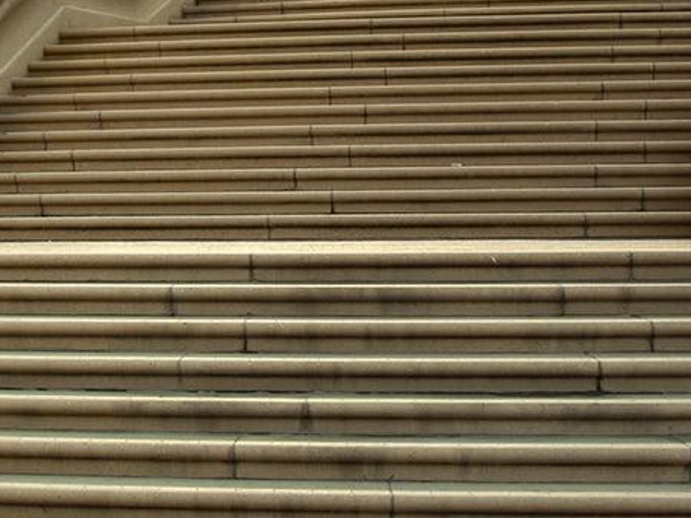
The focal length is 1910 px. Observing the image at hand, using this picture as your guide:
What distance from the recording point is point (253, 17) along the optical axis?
18514 mm

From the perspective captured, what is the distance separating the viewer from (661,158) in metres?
13.8

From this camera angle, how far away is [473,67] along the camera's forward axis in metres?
15.7

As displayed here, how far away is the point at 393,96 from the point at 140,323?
5494 millimetres

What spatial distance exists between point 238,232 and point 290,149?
4.56 ft

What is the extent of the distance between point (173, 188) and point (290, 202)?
2.77 ft

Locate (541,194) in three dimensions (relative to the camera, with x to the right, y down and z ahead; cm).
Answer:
(123, -42, 1313)

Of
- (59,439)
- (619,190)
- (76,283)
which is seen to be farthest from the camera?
(619,190)

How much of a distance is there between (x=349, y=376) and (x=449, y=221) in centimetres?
337

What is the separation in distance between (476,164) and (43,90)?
397cm

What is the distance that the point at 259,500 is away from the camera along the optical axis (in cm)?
832

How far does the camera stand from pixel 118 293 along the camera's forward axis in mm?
10366

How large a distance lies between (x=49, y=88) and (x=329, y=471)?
773 centimetres

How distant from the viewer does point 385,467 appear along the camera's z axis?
881 centimetres

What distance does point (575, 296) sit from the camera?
10.5m

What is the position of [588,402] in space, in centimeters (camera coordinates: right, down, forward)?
(109, 67, 936)

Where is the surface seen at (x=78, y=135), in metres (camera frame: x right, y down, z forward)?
(-2.00, -0.94, 14.46)

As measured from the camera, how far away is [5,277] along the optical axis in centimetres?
1091

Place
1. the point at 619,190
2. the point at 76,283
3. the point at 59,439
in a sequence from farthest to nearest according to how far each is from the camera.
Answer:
the point at 619,190 > the point at 76,283 > the point at 59,439

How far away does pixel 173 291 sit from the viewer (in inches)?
406

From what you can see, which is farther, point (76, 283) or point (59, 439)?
point (76, 283)

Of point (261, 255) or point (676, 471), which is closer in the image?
point (676, 471)

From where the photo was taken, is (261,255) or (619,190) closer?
(261,255)
